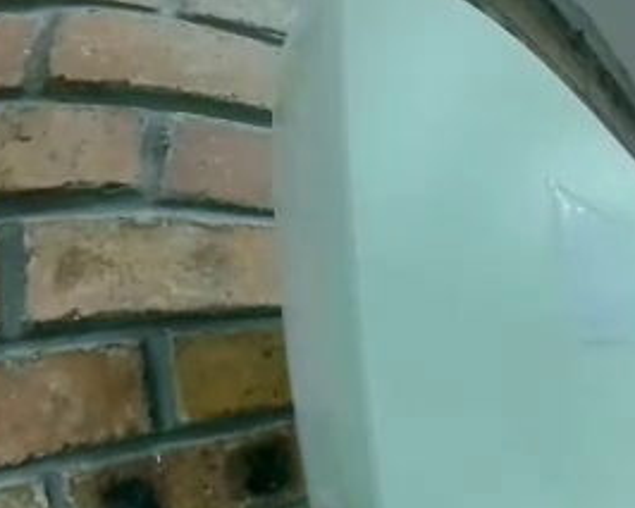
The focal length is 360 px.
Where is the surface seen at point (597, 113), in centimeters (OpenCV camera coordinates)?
(42.9, -27.2, 50.2)

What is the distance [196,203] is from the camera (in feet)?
0.682

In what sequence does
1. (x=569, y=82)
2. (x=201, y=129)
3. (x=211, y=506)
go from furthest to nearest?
(x=569, y=82)
(x=201, y=129)
(x=211, y=506)

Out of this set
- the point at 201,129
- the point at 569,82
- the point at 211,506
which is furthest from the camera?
the point at 569,82

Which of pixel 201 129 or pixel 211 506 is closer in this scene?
pixel 211 506

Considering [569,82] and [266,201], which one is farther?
[569,82]

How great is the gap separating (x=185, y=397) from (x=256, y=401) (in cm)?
4.0

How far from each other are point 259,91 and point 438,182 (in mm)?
186

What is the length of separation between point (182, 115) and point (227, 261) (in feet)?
0.275

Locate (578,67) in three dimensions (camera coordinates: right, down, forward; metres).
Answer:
(0.368, -0.325, 0.480)

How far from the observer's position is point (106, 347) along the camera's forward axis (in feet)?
0.568

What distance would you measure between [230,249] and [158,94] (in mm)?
94

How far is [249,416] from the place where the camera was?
0.195 metres

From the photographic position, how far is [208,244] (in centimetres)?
20.6

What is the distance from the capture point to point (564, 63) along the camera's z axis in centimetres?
45.4

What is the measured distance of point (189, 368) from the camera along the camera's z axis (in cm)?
18.8

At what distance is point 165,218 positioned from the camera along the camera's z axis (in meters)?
0.199

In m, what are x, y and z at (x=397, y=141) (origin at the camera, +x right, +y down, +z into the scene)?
(0.016, -0.025, 0.081)

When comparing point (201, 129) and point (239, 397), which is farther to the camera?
point (201, 129)

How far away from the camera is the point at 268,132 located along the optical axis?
234 millimetres

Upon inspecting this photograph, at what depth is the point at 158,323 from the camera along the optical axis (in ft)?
0.613

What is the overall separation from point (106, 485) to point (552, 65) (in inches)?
24.55

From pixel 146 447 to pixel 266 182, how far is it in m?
0.157
